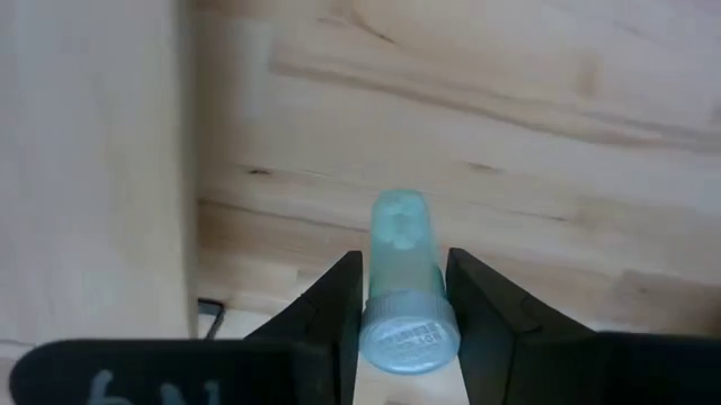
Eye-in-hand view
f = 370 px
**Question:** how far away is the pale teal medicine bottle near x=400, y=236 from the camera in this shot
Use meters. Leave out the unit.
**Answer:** 0.106

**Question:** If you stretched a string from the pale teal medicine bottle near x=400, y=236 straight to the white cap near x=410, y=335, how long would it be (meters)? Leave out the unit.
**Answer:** 0.031

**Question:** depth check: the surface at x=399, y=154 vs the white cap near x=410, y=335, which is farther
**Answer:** surface at x=399, y=154

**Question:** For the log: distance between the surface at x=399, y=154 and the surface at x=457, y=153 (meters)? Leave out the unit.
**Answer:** 0.030

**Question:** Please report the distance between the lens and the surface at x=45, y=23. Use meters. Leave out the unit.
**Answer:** 0.124

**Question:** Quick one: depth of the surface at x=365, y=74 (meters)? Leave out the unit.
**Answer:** 0.172

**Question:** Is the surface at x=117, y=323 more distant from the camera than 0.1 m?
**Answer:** Yes.

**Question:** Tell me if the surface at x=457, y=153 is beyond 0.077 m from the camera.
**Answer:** Yes.

